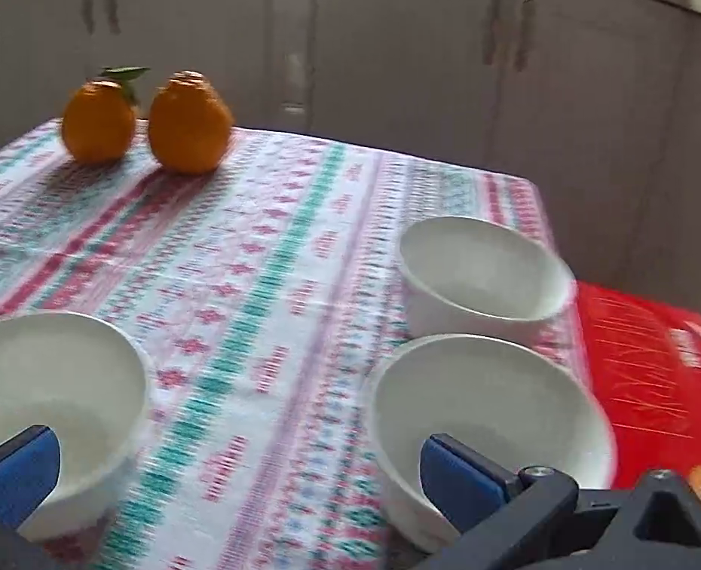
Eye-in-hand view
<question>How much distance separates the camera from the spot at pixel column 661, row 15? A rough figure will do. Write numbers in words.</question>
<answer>Eighty-nine centimetres.</answer>
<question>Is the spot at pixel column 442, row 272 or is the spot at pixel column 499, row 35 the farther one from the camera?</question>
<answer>The spot at pixel column 499, row 35.</answer>
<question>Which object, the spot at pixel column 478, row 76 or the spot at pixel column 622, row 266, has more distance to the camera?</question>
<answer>The spot at pixel column 622, row 266.</answer>
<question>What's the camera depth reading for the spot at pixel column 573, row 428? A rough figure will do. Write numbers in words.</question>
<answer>Twenty-three centimetres.</answer>
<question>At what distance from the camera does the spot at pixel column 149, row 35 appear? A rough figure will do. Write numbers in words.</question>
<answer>One hundred four centimetres.</answer>
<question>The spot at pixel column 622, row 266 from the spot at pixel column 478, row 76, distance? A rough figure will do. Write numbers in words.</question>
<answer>Fifty-five centimetres.</answer>
